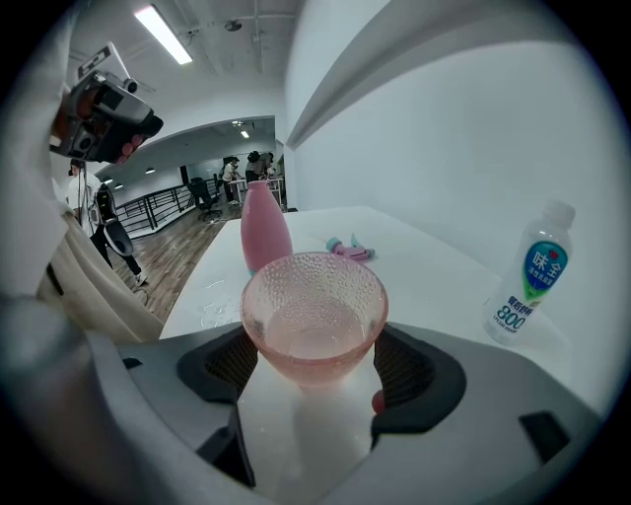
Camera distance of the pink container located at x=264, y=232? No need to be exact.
21 cm or so.
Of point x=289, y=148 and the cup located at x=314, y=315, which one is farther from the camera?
The more distant is point x=289, y=148.
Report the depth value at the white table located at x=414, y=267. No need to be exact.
Around 25 cm.
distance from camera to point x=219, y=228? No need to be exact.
270 cm, roughly.
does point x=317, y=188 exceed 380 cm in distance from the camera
No
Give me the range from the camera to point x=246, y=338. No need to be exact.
The depth is 7 cm.
